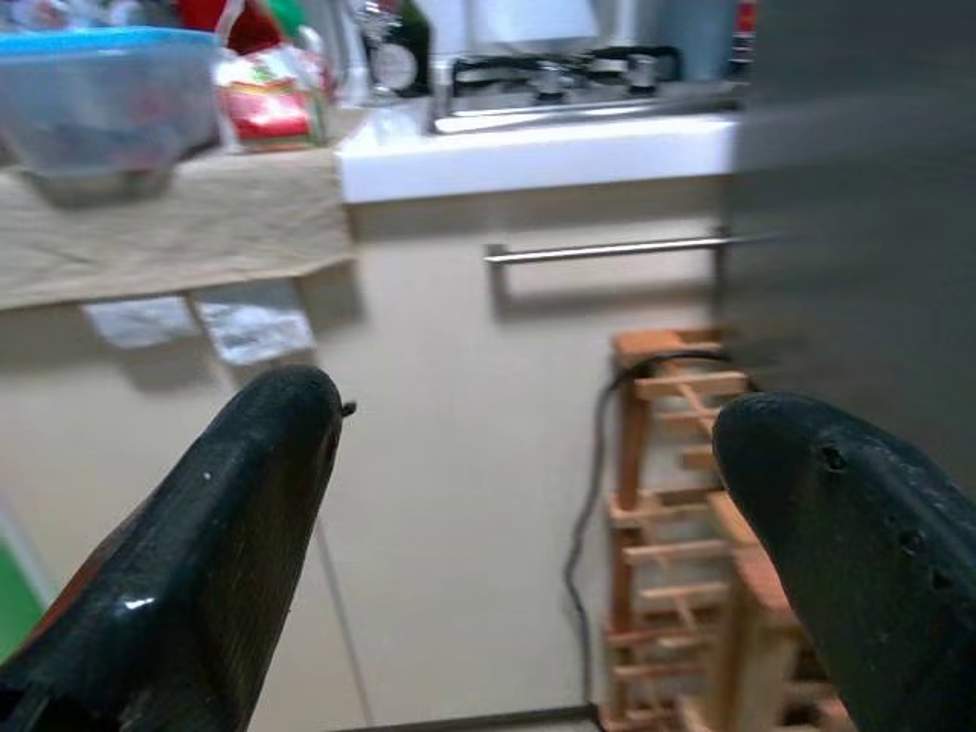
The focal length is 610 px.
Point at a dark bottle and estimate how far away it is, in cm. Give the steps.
Pixel: (401, 60)
Endpoints: (366, 48), (429, 48)
Apparent span = 429 - 366 = 63 px
Real span: about 8.0 cm
Distance = focal length * real span / apparent span = 610 * 8.0 / 63 = 77.5 cm
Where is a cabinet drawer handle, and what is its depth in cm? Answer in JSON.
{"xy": [499, 255], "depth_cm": 45.4}
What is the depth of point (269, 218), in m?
0.417
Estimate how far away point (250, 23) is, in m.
0.396
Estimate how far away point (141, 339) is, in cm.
44.6
